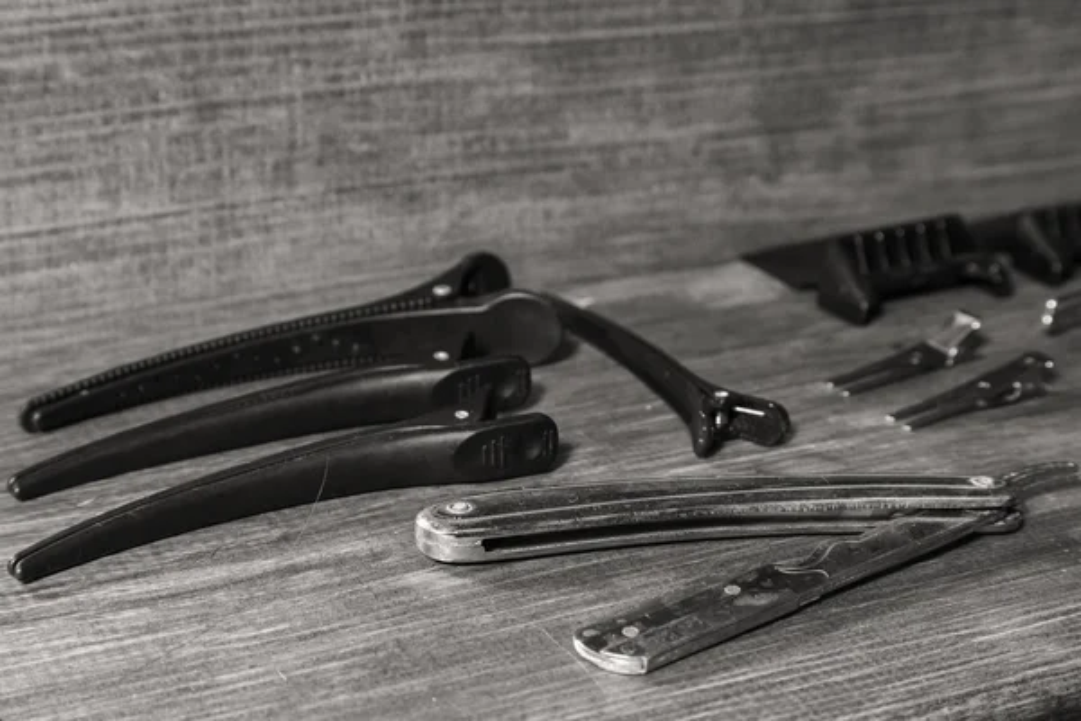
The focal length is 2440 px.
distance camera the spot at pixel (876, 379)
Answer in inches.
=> Roughly 21.2 inches.
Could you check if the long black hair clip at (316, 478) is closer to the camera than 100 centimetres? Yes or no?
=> Yes.
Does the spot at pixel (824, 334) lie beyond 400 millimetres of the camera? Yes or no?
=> Yes.
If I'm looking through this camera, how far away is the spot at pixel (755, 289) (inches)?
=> Roughly 23.3 inches.
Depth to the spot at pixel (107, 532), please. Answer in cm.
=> Roughly 45.7 centimetres.
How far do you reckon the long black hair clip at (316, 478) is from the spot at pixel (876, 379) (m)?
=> Roughly 0.135 metres.
